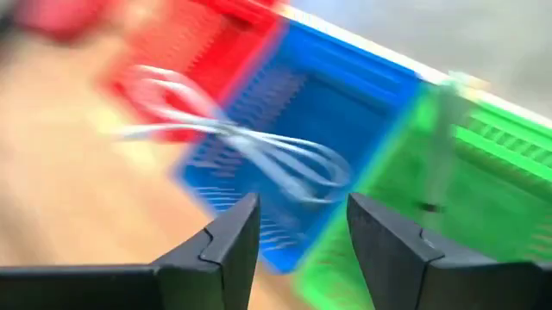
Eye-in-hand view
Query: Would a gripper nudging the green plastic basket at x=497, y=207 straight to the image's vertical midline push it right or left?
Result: left
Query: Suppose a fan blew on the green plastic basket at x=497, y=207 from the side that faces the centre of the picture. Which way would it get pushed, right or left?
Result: right
